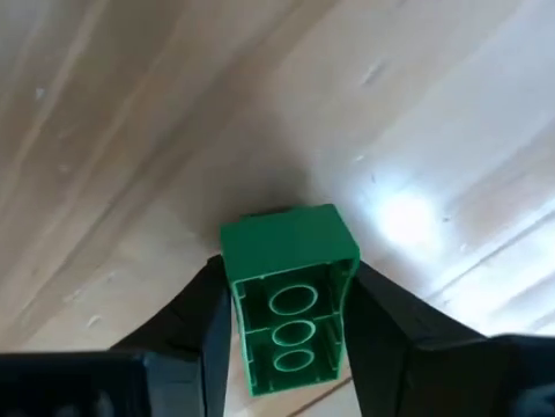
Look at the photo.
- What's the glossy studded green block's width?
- 0.028 m.
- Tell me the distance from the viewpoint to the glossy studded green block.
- 0.091 m.
